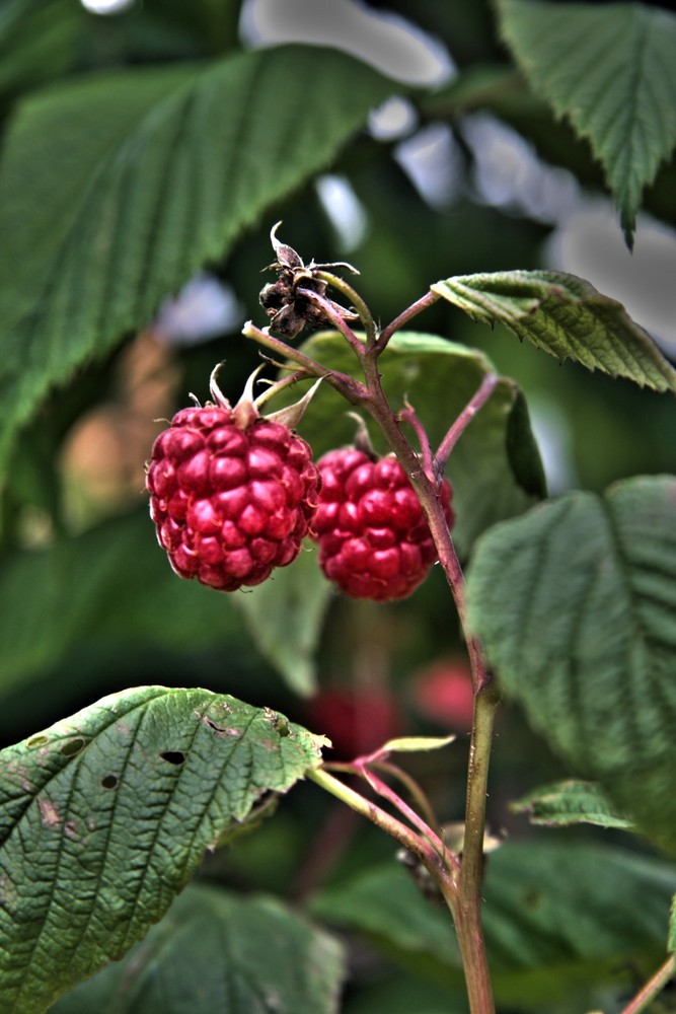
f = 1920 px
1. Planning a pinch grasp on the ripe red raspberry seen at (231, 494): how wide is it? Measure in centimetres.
1.8 centimetres
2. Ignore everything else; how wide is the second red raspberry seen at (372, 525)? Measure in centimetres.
1.6 centimetres
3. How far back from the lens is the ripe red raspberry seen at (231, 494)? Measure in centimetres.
19.9 centimetres
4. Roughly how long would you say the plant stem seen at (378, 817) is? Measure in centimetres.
1.5 centimetres
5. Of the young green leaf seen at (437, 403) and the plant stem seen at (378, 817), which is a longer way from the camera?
The young green leaf
